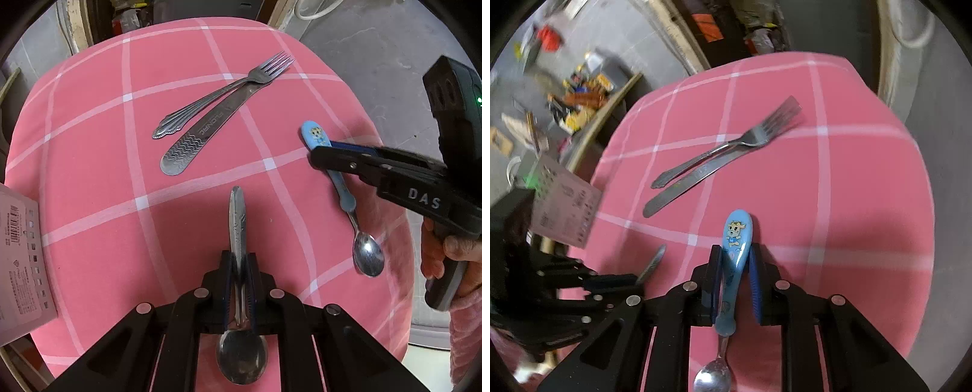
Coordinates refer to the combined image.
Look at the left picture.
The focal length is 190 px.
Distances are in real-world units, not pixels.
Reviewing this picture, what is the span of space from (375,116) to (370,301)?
1.956ft

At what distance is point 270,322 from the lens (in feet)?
0.211

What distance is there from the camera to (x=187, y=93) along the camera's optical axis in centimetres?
14.1

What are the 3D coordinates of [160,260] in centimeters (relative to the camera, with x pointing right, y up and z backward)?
(-5.2, -3.4, -11.3)

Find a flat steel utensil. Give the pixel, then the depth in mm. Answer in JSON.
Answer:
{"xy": [196, 141], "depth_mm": 135}

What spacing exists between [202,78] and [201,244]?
0.504 feet

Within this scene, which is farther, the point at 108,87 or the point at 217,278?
the point at 108,87

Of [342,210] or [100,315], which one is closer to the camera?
[100,315]

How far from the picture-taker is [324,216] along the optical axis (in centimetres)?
13.9

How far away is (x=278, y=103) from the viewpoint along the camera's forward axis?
159 mm

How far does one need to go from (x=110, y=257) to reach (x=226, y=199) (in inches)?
3.73

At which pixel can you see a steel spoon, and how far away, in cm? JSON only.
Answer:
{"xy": [238, 217], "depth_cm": 12.6}

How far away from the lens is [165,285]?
11.0 cm

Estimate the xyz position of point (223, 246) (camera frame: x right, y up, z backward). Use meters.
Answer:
(-0.010, -0.026, -0.125)

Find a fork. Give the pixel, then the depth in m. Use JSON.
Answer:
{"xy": [265, 71], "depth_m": 0.161}

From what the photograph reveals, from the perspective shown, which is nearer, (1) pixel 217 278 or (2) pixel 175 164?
(1) pixel 217 278

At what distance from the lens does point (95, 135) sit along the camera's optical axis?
0.379 feet

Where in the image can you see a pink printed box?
(21, 257)

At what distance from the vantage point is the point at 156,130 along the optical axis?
13.0 cm

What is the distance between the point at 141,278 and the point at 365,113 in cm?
31.7

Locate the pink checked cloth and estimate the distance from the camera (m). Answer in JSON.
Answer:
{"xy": [89, 157], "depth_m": 0.113}

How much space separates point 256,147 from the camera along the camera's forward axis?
0.146m
